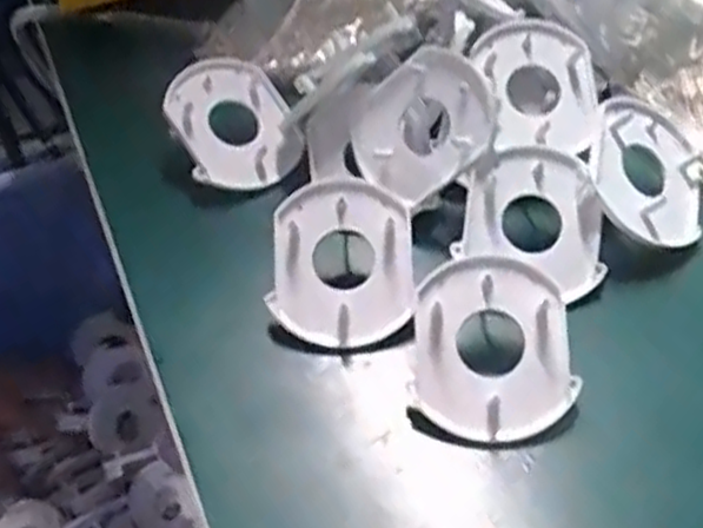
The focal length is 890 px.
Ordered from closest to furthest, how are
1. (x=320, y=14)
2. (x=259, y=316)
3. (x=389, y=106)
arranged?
(x=259, y=316)
(x=389, y=106)
(x=320, y=14)

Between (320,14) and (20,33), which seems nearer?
(320,14)

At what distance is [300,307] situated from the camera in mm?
368

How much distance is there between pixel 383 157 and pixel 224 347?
0.117 metres

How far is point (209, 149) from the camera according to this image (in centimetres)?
44.4

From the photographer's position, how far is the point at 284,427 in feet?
1.126

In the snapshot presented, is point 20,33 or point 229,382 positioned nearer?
point 229,382

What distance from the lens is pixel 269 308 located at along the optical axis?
0.370 m

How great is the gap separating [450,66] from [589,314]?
0.413ft

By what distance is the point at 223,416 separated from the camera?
35.1 cm

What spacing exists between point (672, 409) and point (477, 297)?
0.084m

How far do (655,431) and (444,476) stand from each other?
0.265 feet

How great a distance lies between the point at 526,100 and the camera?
43.6cm

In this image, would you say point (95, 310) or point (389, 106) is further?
point (95, 310)

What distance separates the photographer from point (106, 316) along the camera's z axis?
83.1 centimetres

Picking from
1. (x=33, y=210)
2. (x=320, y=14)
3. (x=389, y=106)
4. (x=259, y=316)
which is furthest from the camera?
(x=33, y=210)

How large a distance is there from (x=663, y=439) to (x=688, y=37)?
25.4 cm

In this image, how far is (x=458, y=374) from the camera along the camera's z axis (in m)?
0.343

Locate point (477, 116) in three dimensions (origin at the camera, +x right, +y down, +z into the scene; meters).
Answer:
(0.055, -0.065, 0.392)

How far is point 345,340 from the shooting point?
370 mm

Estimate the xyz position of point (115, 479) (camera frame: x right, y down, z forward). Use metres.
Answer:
(-0.191, 0.174, 0.719)

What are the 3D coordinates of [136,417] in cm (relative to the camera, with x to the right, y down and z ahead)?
(-19.5, 13.9, 80.4)
